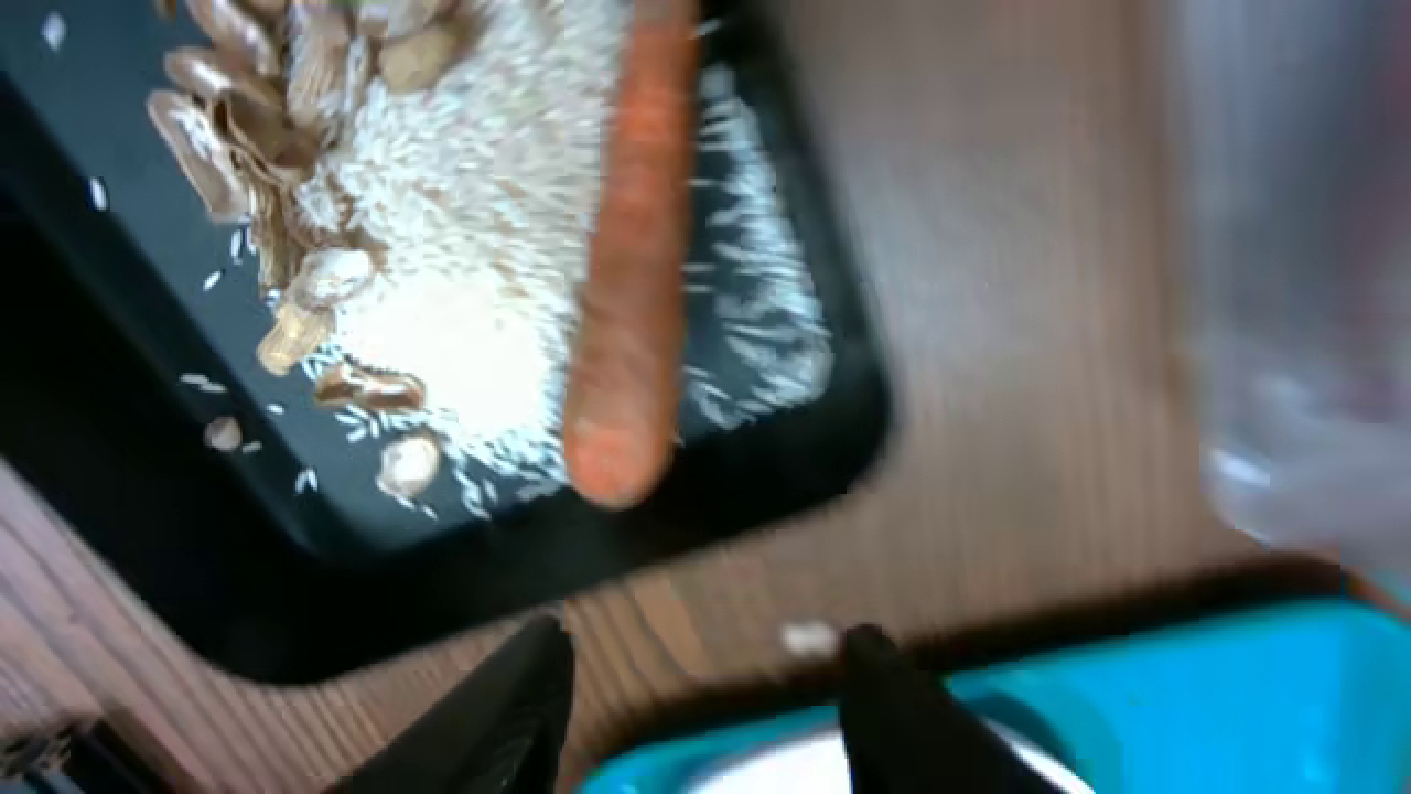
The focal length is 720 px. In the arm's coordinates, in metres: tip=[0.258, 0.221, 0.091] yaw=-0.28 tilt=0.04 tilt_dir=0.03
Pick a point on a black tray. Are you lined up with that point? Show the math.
Black tray: pixel (133, 508)
Spot straight below the gripper: (690, 378)
Error right in the picture ≈ -0.136 m
Error up in the picture ≈ -0.029 m
Picture right, in the arm's axes = (cos(yaw), sin(yaw)) = (cos(-0.28), sin(-0.28)) = (0.961, -0.276)
Picture up, in the arm's axes = (-sin(yaw), cos(yaw)) = (0.276, 0.961)
Move = error right * picture right + error up * picture up = -0.136 * (0.961, -0.276) + (-0.029) * (0.276, 0.961) = (-0.139, 0.010) m
Goal = tip + move = (0.258, 0.221) + (-0.139, 0.010) = (0.119, 0.231) m
Distance to move = sqrt((-0.139)^2 + 0.010^2) = 0.139 m
Lined up (within 0.02 m)? 0.139 >= 0.02, so no
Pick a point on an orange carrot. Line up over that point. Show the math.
Orange carrot: pixel (629, 290)
Spot straight below the gripper: (690, 378)
Error right in the picture ≈ -0.013 m
Error up in the picture ≈ 0.023 m
Picture right, in the arm's axes = (cos(yaw), sin(yaw)) = (cos(-0.28), sin(-0.28)) = (0.961, -0.276)
Picture up, in the arm's axes = (-sin(yaw), cos(yaw)) = (0.276, 0.961)
Move = error right * picture right + error up * picture up = -0.013 * (0.961, -0.276) + 0.023 * (0.276, 0.961) = (-0.006, 0.026) m
Goal = tip + move = (0.258, 0.221) + (-0.006, 0.026) = (0.252, 0.247) m
Distance to move = sqrt((-0.006)^2 + 0.026^2) = 0.027 m
Already lined up (within 0.02 m)? 0.027 >= 0.02, so no
